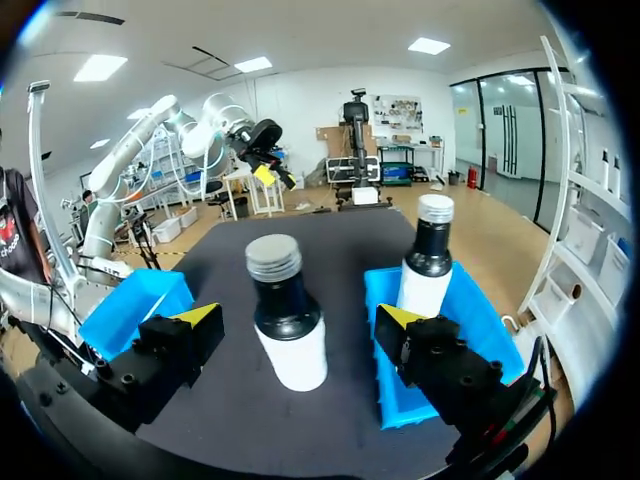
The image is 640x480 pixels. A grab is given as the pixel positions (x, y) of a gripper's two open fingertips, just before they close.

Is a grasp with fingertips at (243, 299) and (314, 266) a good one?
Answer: Yes

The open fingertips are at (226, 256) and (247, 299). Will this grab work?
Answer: No

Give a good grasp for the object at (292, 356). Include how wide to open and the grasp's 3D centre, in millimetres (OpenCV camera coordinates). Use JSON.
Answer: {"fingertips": [[240, 292], [316, 275]], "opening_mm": 62, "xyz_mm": [-23, 39, 160]}

